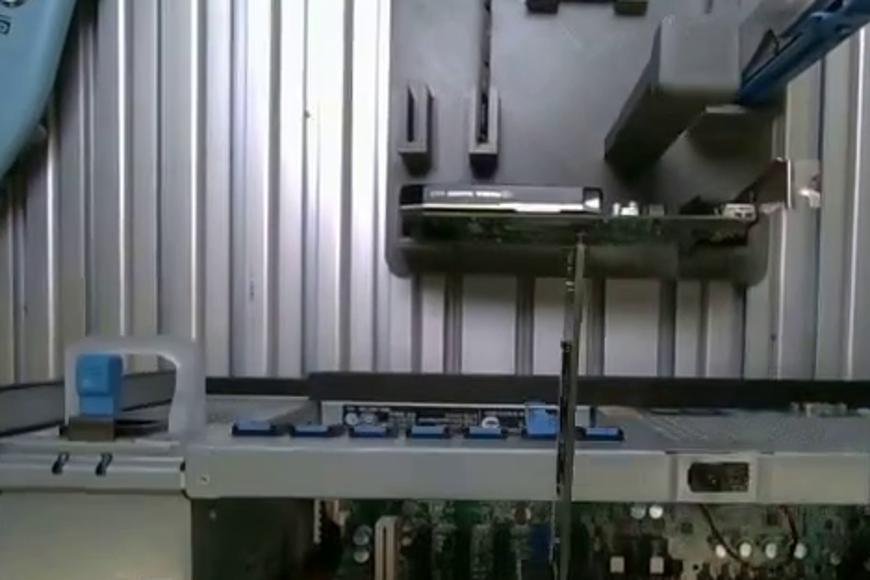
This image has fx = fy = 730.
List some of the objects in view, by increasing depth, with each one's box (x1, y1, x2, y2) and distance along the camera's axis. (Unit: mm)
- blue plastic bracket: [577, 426, 623, 443], 258 mm
- blue plastic bracket: [232, 419, 280, 437], 259 mm
- blue plastic bracket: [525, 404, 558, 441], 271 mm

